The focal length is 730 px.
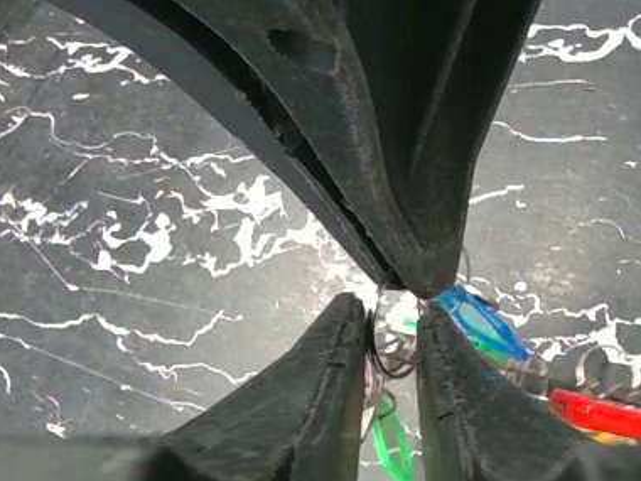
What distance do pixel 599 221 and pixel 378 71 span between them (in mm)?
194

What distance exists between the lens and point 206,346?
0.320 meters

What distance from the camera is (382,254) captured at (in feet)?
0.454

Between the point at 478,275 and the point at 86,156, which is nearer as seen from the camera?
the point at 478,275

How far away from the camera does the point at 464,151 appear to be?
0.137 m

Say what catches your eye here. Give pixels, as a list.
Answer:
- green key (392, 439)

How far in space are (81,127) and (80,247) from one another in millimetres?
73

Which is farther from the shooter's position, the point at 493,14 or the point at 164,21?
the point at 493,14

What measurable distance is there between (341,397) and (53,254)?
313mm

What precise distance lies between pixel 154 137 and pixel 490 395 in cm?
31.8

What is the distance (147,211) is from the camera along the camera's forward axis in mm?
363

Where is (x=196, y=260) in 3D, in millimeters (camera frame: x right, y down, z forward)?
(-55, 9, 340)

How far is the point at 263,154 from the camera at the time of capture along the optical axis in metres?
0.123

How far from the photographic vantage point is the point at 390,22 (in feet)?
0.353

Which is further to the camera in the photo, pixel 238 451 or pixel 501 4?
pixel 501 4

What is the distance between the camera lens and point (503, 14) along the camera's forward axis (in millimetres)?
125

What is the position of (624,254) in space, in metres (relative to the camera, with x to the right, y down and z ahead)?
(0.115, 0.005, 0.265)

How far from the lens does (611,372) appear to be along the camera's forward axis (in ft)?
0.822
